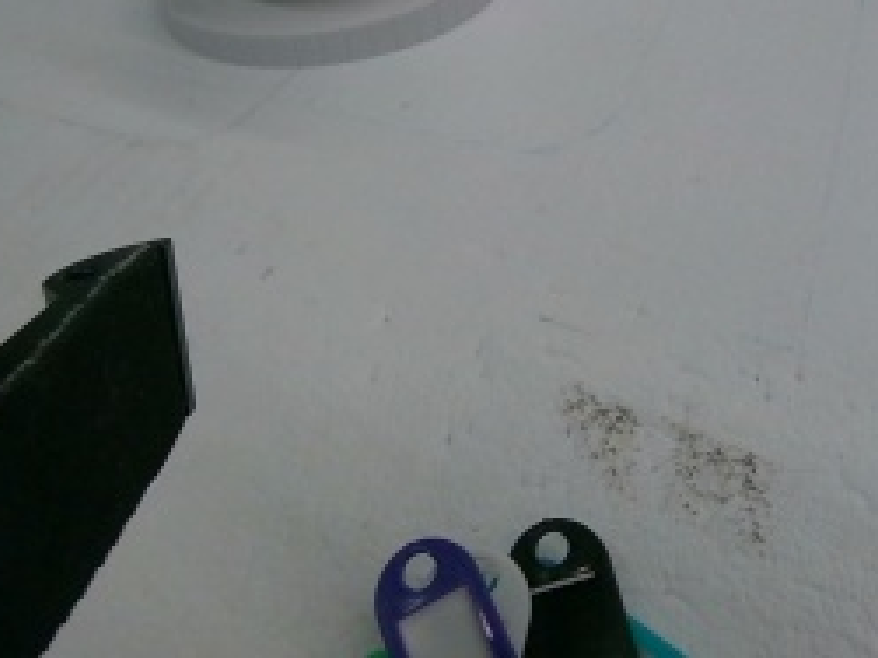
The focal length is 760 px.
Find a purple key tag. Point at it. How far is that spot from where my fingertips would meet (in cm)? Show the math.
Where the fingertips would meet: at (525, 281), depth ≈ 11.2 cm
Purple key tag: at (435, 614), depth ≈ 14.2 cm
Forward = object depth - fingertip depth = 14.2 - 11.2 = 3.0 cm
Right of the fingertips ≈ -1.4 cm
Down from the fingertips ≈ 6.4 cm
Total distance = √(forward² + right² + down²) = √(3.0² + (-1.4)² + 6.4²) = 7.2 cm
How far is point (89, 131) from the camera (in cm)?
29.1
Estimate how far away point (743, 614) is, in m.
0.150
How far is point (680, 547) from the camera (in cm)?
16.0
